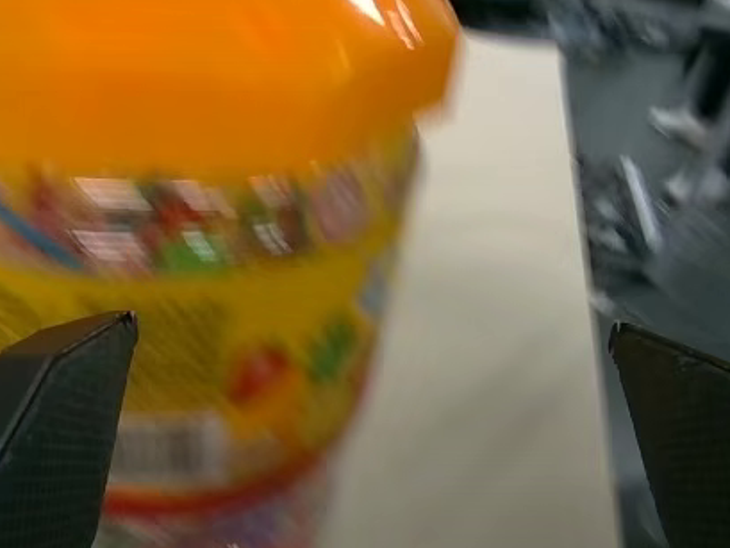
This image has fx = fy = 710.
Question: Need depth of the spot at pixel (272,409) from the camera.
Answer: 5.3 inches

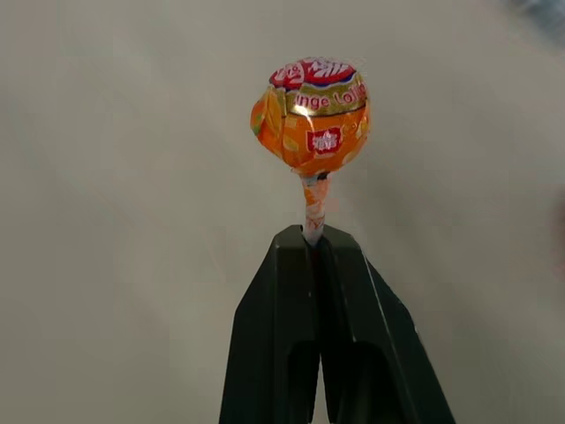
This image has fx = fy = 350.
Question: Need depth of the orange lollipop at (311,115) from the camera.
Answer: 3.1 inches

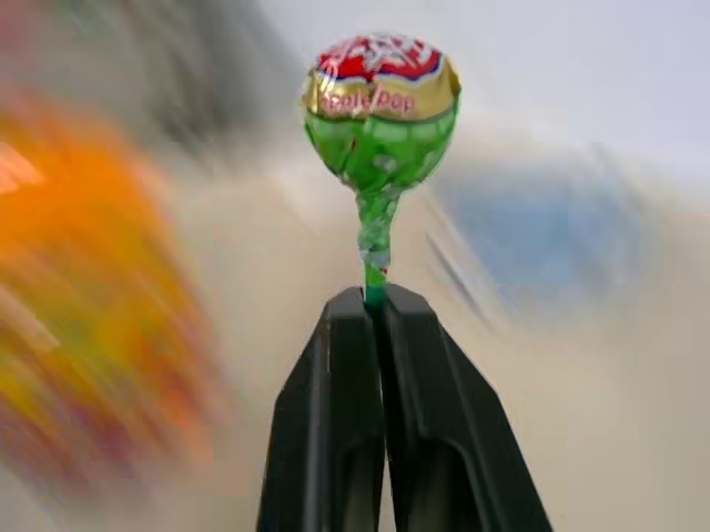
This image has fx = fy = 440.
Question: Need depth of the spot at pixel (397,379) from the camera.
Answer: 2.6 inches

